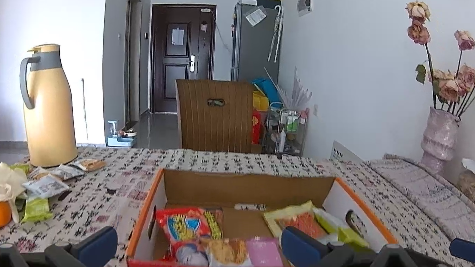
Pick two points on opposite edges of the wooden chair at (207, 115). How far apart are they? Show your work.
True size ~ 37.3 cm
Edge pixels: (177, 115), (252, 116)
Apparent size = sqrt((252 - 177)**2 + (116 - 115)**2) = 75 px
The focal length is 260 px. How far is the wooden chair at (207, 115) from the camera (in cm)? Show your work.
Distance from the camera = focal length * true size / apparent size = 260 * 37.3 / 75 = 129.3 cm
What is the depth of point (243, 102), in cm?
124.7
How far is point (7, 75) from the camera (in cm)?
240.8
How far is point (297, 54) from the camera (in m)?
2.209
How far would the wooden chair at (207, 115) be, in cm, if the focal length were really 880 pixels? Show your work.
Distance from the camera = focal length * true size / apparent size = 880 * 37.3 / 75 = 437.7 cm
